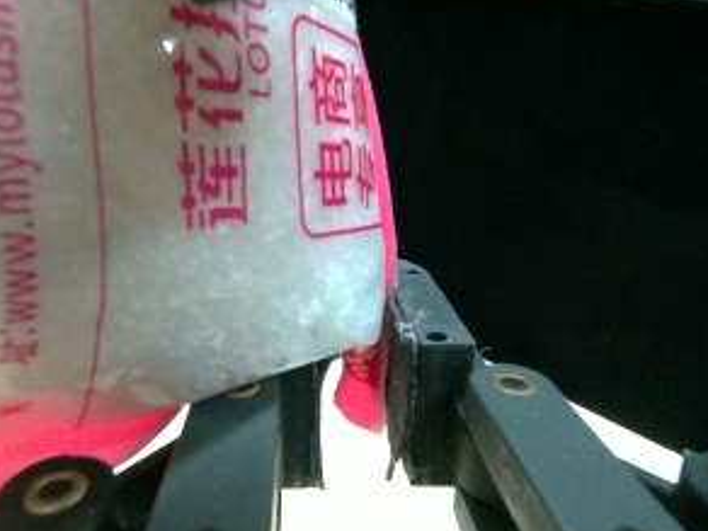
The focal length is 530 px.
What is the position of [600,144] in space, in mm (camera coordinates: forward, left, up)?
(473, -209, 104)

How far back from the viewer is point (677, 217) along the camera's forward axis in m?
0.463

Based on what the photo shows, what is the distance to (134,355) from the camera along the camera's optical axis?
0.068 meters

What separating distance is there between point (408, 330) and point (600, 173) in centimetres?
45.2

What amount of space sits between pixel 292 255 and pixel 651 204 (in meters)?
0.472

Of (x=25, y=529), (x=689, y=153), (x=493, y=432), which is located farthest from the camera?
(x=689, y=153)

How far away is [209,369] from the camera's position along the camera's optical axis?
0.236 ft

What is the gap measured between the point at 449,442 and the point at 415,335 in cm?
1.8

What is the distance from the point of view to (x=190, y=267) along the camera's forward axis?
0.069 metres

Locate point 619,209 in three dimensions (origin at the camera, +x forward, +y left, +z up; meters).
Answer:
(0.481, -0.229, 0.049)

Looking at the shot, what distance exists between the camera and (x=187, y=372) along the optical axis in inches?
2.78

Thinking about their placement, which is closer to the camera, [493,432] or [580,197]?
[493,432]

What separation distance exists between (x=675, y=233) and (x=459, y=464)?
0.462 meters

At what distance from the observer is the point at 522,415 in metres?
0.073

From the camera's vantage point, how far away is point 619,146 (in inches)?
18.40

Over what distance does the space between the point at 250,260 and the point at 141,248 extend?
0.59 inches

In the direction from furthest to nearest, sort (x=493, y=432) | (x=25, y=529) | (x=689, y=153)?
1. (x=689, y=153)
2. (x=493, y=432)
3. (x=25, y=529)

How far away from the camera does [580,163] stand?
48.4 cm

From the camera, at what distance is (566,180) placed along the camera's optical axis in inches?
19.42

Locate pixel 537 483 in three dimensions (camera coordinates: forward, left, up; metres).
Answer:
(0.061, -0.020, -0.024)

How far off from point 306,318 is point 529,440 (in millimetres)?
34

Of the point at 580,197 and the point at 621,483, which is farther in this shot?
the point at 580,197

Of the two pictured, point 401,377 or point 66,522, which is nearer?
point 66,522
